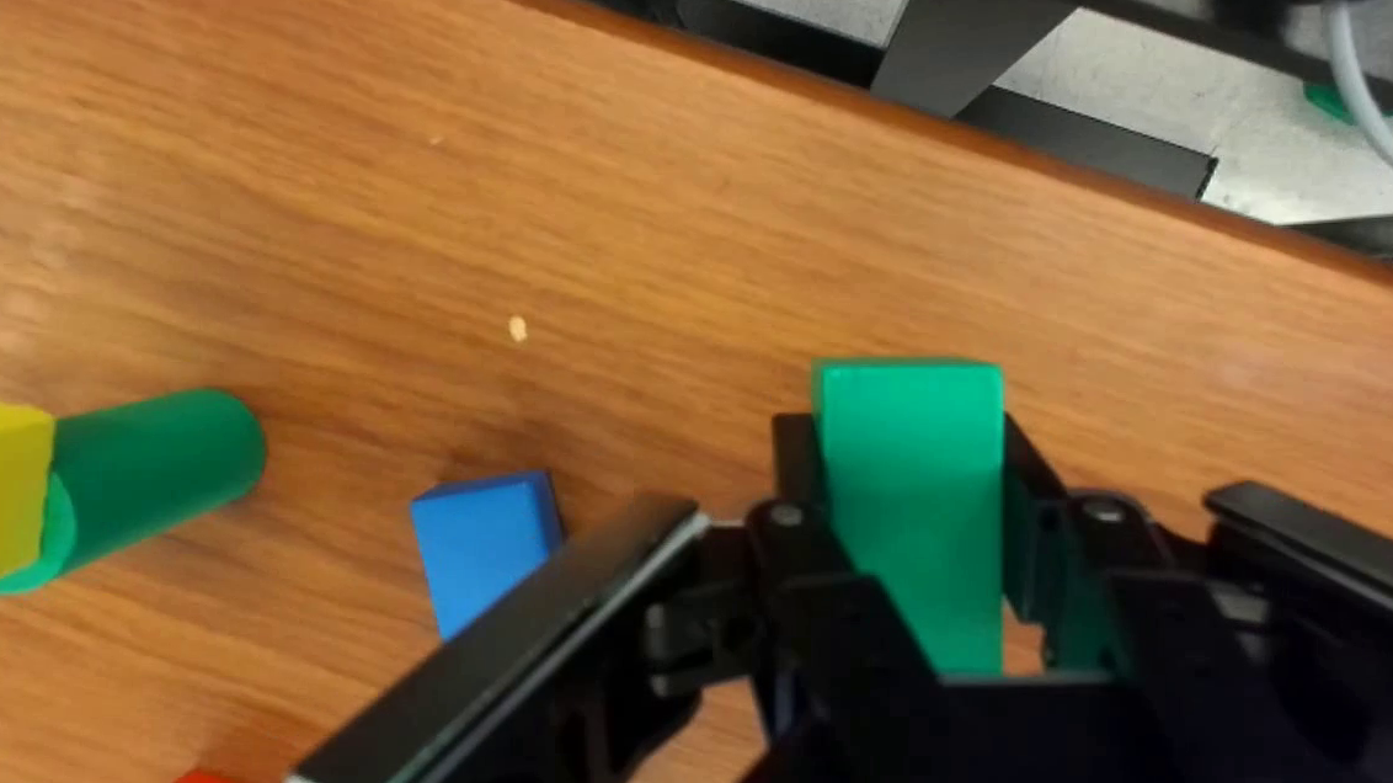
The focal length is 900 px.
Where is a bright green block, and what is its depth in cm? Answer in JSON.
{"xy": [907, 413], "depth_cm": 14.8}
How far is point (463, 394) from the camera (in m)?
0.22
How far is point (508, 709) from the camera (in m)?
0.09
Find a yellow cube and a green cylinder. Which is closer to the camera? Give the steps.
Yellow cube: at (5, 429), depth ≈ 16.2 cm
Green cylinder: at (158, 459), depth ≈ 19.5 cm
Compare the depths: 16.2 < 19.5
Answer: yellow cube
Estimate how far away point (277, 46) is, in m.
0.21
